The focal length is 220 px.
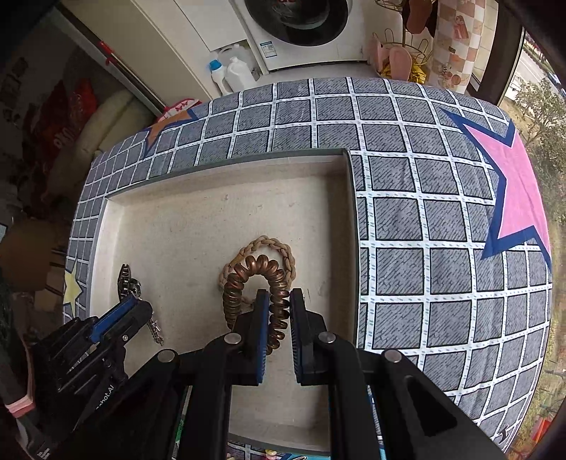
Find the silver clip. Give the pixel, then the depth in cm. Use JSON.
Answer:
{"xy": [124, 279], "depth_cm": 18.6}

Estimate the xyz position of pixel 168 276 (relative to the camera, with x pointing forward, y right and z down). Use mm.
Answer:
(187, -103, 33)

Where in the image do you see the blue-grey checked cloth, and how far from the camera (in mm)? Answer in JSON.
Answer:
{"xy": [424, 219], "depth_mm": 137}

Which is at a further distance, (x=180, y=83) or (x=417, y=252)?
(x=180, y=83)

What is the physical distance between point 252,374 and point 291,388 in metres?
0.10

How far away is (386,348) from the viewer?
4.92 inches

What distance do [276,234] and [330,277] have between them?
52 millimetres

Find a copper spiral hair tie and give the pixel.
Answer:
(254,265)

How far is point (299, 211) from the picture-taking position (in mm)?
165

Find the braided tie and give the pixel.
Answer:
[281, 247]

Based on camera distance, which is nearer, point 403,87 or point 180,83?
point 403,87

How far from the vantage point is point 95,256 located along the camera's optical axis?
203mm

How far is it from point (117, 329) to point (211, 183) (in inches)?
5.83

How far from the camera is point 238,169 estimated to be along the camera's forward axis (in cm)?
16.8

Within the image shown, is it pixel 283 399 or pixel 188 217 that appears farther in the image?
pixel 188 217

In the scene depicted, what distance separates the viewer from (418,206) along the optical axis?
5.53 inches

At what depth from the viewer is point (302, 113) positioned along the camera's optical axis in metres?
0.19

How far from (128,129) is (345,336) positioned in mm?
1308

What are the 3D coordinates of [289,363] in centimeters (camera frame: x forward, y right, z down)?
(13.9, 0.9, 8.7)

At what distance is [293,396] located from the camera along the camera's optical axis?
131mm

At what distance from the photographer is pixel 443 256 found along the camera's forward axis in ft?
0.41
